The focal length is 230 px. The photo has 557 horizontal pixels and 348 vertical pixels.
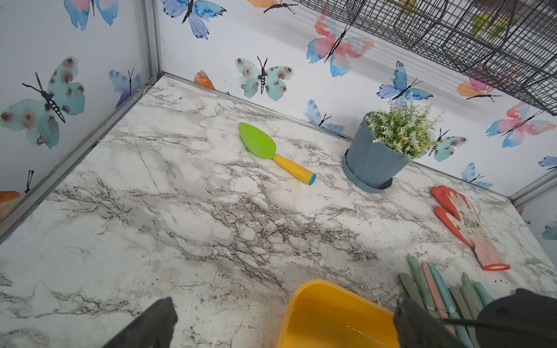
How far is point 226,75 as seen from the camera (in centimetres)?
60.8

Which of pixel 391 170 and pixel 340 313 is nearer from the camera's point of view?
pixel 340 313

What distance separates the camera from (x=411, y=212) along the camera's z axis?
53.4 centimetres

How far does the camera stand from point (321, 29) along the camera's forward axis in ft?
1.72

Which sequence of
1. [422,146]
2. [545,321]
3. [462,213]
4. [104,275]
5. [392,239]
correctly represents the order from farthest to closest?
[462,213] → [392,239] → [422,146] → [104,275] → [545,321]

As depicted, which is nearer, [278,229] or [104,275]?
[104,275]

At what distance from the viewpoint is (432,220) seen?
0.54 m

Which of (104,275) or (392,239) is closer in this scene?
(104,275)

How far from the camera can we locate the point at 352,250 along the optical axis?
420 millimetres

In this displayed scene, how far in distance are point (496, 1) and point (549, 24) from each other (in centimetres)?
11.6

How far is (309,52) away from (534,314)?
22.05 inches

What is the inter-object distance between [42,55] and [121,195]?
8.75 inches

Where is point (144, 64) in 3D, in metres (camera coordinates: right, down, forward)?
(-0.336, -0.256, 0.578)

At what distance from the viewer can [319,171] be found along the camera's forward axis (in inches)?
20.80

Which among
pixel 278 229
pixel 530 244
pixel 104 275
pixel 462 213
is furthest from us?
pixel 530 244

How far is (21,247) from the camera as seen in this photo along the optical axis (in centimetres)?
28.3

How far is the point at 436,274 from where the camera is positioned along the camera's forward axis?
1.426 feet

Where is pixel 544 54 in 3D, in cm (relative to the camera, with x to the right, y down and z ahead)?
(56.3, -23.6, 47.8)

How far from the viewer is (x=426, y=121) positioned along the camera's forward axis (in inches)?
17.38

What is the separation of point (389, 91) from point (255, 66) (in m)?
0.35

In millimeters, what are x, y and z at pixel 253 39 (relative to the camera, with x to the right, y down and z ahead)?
(-59, -299, 549)

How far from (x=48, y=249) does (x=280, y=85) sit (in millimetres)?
539

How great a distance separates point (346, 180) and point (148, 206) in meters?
0.41
